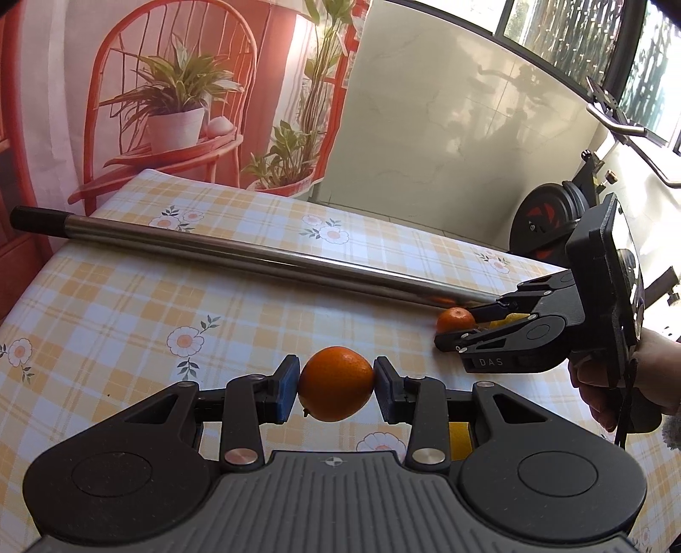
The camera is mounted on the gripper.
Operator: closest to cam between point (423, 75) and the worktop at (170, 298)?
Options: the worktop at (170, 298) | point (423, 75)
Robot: the worktop at (170, 298)
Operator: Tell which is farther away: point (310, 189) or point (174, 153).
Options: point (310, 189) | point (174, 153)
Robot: point (310, 189)
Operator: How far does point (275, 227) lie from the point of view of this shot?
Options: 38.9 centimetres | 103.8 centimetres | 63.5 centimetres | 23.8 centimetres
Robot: 38.9 centimetres
